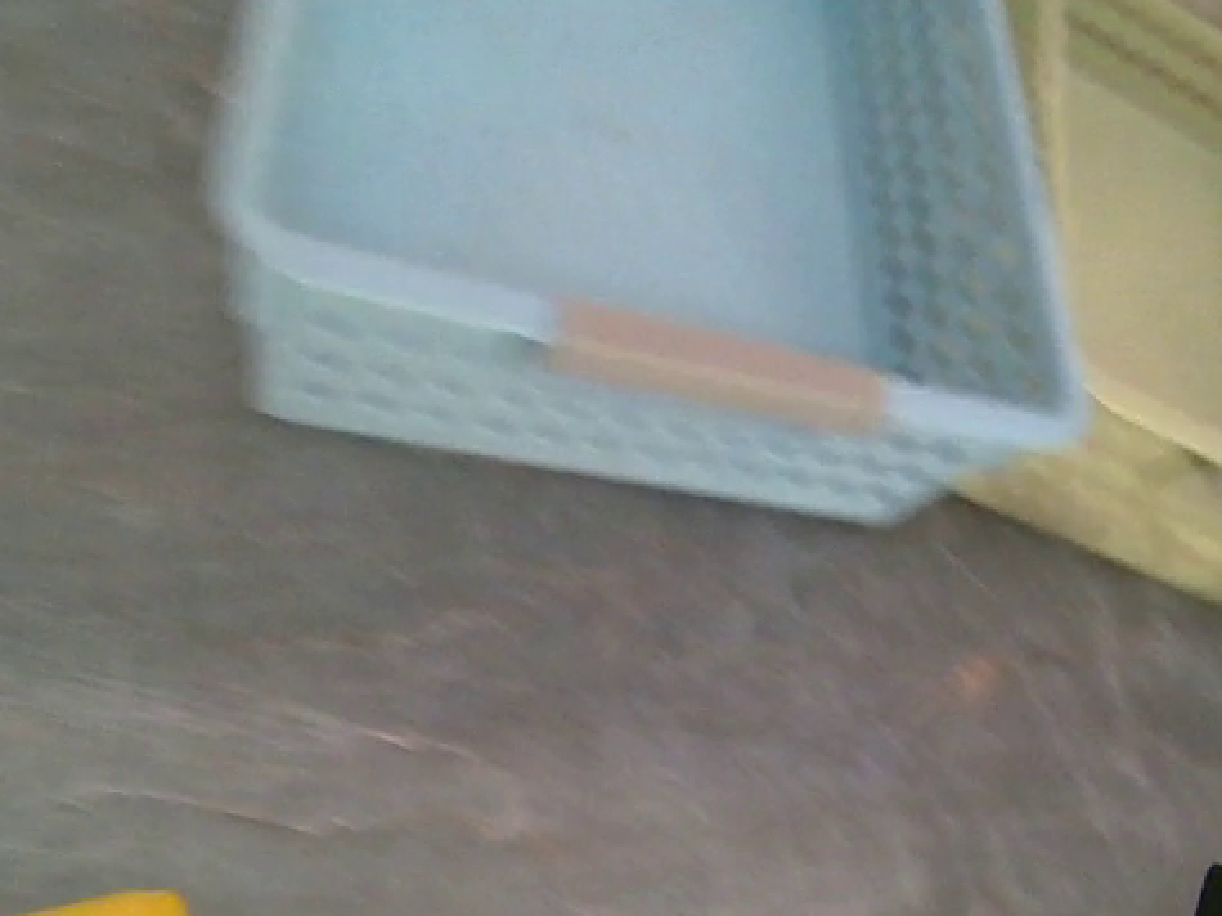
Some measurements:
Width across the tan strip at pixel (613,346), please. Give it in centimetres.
~1.5 cm.
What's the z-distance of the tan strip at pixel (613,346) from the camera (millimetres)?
~207 mm.
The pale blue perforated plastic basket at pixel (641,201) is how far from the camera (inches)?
~13.4 in.
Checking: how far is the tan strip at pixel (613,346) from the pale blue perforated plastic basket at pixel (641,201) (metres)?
~0.152 m.
